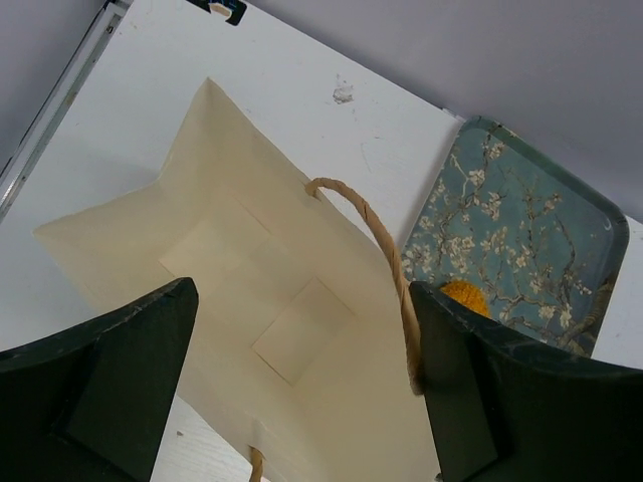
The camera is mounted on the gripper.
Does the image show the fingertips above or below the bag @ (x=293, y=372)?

Above

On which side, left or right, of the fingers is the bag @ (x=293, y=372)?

Left

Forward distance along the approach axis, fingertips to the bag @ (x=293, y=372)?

3.5 in

